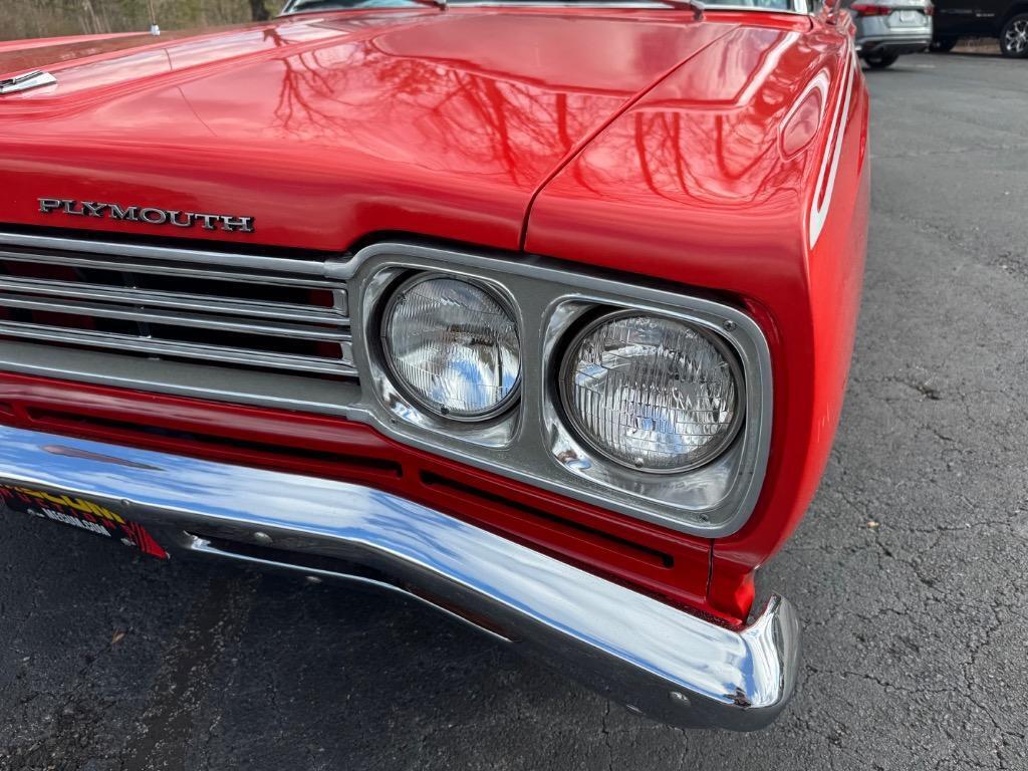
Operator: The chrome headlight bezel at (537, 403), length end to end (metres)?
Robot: Around 0.361 metres
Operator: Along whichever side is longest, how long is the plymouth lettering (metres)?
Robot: Around 0.188 metres
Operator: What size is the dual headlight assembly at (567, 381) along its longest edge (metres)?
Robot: Around 0.355 metres
